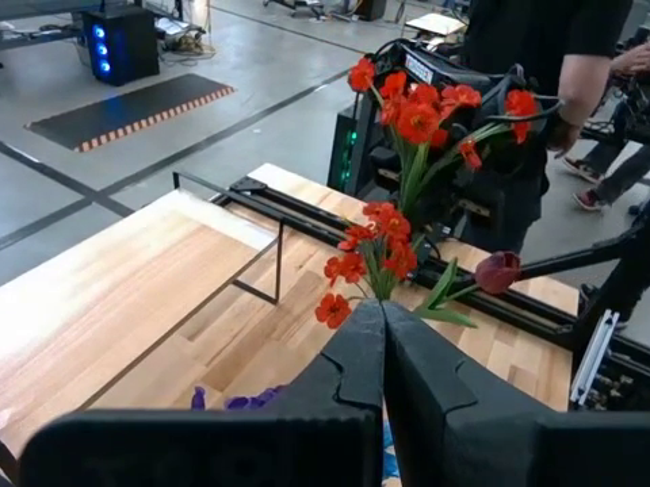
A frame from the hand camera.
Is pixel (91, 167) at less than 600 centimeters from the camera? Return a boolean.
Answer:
True
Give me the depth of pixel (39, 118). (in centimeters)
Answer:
284 centimeters or so.
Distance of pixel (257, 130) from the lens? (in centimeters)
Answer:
Roughly 311 centimeters.
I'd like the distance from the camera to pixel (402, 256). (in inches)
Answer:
20 inches from the camera.
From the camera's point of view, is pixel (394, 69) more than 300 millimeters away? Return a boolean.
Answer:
True
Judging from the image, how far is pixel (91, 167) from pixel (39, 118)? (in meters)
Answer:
Approximately 0.69 meters.
